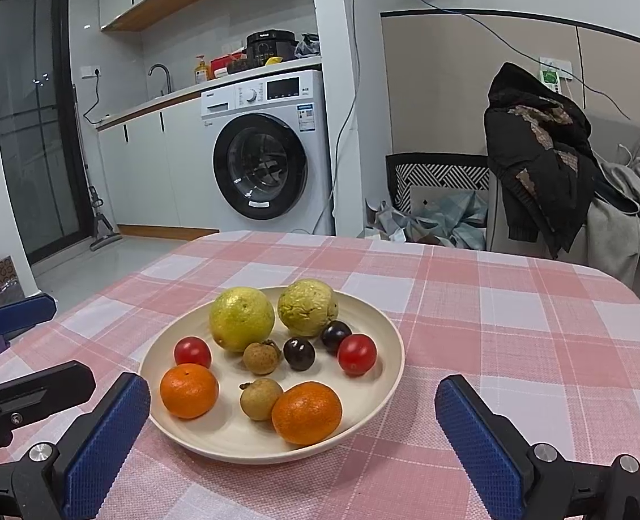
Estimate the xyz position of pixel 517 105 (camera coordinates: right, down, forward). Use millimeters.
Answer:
(628, -492, 891)

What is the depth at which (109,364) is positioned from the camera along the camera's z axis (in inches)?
10.58

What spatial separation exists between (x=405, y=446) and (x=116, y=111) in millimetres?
2744

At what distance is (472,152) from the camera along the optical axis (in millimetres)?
1587

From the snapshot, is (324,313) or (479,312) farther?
(479,312)

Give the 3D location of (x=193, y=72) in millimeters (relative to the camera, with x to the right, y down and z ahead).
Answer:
(-852, -1335, 2074)

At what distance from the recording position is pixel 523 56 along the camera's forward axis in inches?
49.74

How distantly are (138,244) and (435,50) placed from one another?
2.10 metres

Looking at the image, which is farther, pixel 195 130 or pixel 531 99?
pixel 195 130

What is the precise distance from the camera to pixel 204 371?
0.709 feet

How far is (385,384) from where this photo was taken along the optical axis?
219 millimetres

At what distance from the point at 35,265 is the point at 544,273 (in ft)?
8.31

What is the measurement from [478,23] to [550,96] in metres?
0.73

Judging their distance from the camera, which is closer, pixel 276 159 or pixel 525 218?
pixel 525 218

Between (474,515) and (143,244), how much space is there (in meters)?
2.29

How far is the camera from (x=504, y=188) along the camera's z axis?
2.842ft

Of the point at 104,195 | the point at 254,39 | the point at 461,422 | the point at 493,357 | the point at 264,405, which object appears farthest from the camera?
the point at 104,195

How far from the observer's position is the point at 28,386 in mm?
91

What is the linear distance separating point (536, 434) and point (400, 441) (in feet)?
0.31

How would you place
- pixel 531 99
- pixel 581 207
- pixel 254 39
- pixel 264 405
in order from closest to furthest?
pixel 264 405 → pixel 581 207 → pixel 531 99 → pixel 254 39

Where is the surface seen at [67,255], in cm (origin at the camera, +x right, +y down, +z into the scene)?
(-174.7, -6.3, 195.8)

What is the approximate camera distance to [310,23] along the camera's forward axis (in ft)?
5.46

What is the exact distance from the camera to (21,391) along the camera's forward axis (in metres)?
0.09
